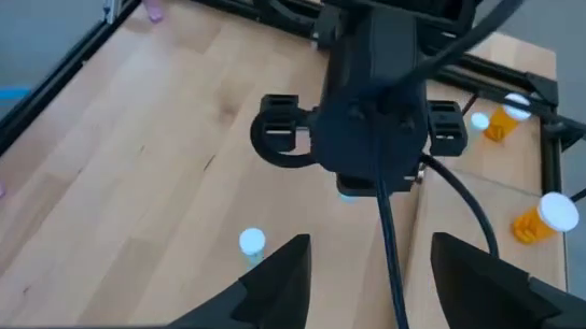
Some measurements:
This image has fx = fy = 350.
Q1. fingertips—the smaller bottle at [251, 240] distance? Tell me briefly.
A1. It measures 0.282m.

Q2. fingertips—the small bottle at [550, 218] distance? Tell me briefly.
A2. It measures 0.360m.

